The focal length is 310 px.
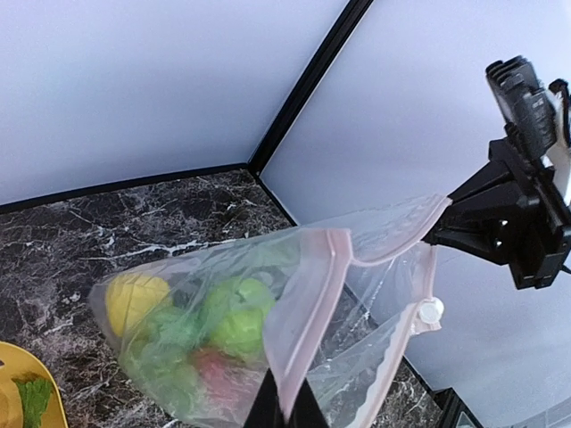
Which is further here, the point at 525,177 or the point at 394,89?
the point at 394,89

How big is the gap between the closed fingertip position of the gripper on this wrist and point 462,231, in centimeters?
17.3

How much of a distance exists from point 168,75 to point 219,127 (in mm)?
184

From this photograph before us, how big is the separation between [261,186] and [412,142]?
1.132 feet

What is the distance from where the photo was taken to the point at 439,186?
514mm

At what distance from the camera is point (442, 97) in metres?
0.472

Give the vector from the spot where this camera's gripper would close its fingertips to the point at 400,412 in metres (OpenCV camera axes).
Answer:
(0.219, 0.304, 0.353)

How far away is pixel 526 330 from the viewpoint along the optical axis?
1.389 ft

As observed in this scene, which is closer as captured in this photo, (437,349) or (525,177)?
(525,177)

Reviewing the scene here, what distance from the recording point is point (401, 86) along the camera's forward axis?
0.514 meters

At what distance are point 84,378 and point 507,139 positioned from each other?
480 millimetres

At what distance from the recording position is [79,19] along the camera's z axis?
0.262 meters

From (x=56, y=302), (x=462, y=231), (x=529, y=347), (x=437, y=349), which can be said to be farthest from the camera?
(x=437, y=349)

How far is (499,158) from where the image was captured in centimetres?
17.4

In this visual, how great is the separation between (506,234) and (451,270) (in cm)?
41.4

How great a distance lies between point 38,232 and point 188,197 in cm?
28.1

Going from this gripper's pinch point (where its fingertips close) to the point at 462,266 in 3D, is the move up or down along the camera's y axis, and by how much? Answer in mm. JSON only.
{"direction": "down", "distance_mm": 43}

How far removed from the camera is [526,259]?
0.528 ft

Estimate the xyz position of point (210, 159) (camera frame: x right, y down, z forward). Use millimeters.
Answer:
(-150, -123, 659)

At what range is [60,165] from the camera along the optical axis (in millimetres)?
397

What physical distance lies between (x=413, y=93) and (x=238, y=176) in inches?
16.14

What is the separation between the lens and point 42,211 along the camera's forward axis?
0.378 metres

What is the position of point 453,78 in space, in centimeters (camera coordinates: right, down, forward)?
(31.6, -24.6, 45.0)

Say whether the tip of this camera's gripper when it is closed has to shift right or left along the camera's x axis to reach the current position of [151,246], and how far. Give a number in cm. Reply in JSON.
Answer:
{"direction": "left", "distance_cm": 20.0}

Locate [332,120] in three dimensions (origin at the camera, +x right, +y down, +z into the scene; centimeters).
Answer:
(11.6, -20.1, 62.7)

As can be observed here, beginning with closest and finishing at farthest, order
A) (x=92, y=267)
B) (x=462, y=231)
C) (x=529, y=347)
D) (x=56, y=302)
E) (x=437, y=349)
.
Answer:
(x=462, y=231)
(x=56, y=302)
(x=92, y=267)
(x=529, y=347)
(x=437, y=349)
